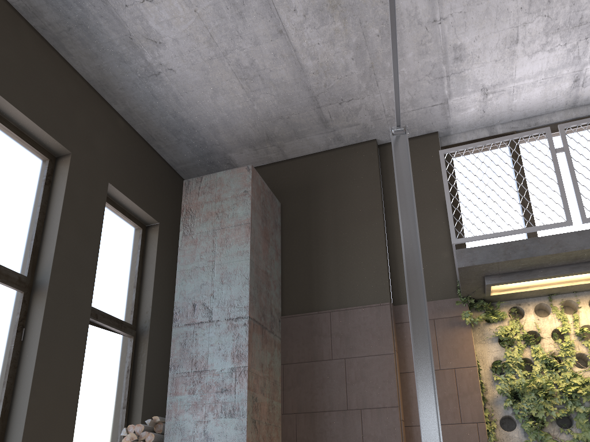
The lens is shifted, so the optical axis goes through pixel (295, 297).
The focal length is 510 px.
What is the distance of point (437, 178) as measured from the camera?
5431mm

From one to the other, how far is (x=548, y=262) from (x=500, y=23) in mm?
2101

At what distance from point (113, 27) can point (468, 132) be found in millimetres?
3749

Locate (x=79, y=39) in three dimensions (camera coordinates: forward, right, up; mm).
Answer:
(4424, -1889, 2253)

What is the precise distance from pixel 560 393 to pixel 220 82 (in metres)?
4.27

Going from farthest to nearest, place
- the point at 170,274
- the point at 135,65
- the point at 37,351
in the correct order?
the point at 170,274 → the point at 135,65 → the point at 37,351

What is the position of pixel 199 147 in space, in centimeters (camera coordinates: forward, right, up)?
(583, -110, 173)

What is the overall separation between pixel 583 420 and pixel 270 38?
14.0 ft

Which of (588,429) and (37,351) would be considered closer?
(37,351)

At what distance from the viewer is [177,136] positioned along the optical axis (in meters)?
5.64

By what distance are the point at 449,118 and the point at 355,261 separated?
1864 mm

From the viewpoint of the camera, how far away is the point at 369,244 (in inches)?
209

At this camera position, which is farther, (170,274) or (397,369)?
(170,274)

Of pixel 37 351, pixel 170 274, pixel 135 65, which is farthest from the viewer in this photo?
pixel 170 274

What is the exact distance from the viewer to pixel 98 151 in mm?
4889

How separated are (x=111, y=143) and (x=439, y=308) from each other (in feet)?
12.0

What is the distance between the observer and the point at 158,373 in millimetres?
5323

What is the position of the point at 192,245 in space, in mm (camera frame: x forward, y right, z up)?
(5066, -1026, 518)

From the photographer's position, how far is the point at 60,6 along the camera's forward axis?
162 inches

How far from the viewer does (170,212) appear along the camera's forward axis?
599cm

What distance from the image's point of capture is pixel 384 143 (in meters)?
5.80

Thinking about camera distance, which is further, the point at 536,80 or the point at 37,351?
the point at 536,80

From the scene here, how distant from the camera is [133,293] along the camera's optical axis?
214 inches
